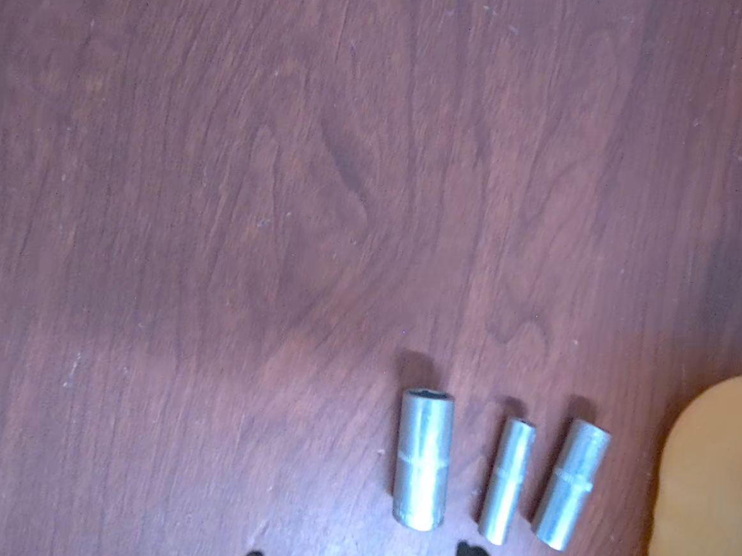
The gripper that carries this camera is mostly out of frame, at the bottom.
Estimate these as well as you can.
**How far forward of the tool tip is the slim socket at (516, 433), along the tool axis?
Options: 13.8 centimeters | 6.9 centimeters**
6.9 centimeters

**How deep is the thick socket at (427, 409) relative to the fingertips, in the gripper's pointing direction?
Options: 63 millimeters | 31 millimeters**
63 millimeters

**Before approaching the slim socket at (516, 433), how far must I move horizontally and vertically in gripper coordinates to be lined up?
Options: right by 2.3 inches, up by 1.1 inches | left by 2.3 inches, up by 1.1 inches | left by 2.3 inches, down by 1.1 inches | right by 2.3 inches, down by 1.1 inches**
right by 2.3 inches, down by 1.1 inches

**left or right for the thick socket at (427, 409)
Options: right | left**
right

